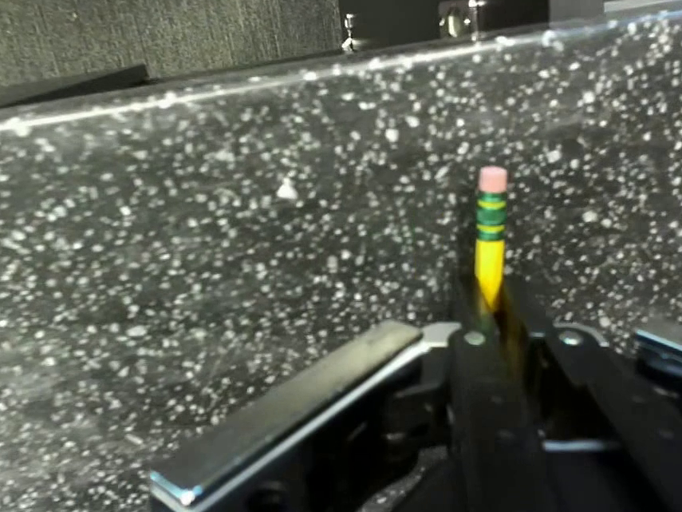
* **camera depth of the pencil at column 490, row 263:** 0.161 m.
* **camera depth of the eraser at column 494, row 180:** 0.157 m.
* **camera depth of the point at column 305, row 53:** 0.982 m.
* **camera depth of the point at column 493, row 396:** 0.095 m.
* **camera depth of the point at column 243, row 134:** 0.163 m.
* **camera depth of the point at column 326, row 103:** 0.162 m.
